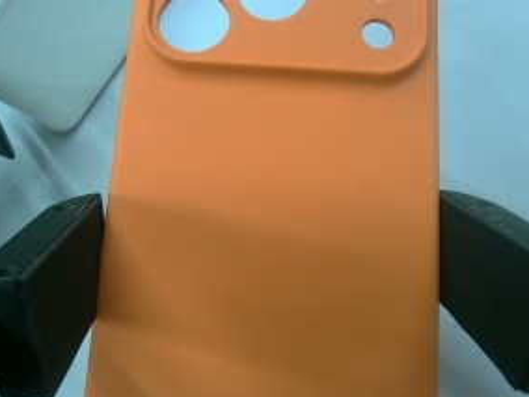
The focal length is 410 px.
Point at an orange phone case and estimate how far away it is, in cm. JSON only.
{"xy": [263, 347], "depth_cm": 8.0}
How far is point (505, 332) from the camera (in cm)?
6.8
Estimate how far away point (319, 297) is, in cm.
8.0
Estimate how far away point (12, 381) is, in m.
0.06
